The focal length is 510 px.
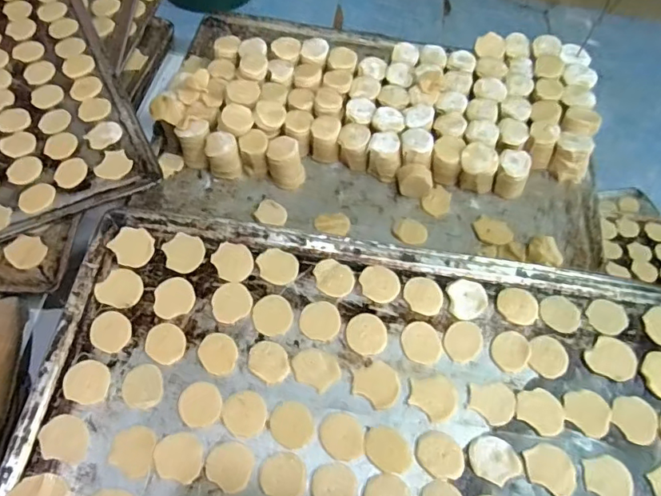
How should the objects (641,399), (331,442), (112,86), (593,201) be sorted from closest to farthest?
(331,442)
(641,399)
(112,86)
(593,201)

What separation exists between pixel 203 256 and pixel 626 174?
172.6 centimetres

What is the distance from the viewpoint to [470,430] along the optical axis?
1.148 feet

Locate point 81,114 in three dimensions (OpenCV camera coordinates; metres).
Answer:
(-0.236, -0.124, 0.461)

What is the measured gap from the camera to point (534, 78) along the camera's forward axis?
0.581m

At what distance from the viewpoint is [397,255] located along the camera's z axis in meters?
0.408

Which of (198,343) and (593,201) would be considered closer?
(198,343)

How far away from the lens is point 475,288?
403 mm

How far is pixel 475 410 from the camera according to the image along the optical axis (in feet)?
1.173

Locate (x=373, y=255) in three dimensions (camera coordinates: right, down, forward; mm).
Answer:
(31, 7, 406)

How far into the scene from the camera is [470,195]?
0.540 meters

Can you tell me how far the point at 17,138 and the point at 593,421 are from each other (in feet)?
1.703

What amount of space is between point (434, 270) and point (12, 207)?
1.161 ft

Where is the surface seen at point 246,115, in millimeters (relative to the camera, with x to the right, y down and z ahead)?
(-85, -129, 502)

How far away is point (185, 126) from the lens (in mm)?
491

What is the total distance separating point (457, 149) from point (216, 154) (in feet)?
0.766

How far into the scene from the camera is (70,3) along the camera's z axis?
1.783 ft

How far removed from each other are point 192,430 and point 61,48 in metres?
0.417

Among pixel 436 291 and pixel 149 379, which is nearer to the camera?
pixel 149 379

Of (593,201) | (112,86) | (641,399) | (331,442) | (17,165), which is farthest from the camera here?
(593,201)

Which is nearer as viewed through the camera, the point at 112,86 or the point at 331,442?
the point at 331,442

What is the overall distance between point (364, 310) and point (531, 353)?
0.122 metres

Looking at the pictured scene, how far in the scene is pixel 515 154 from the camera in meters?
0.520
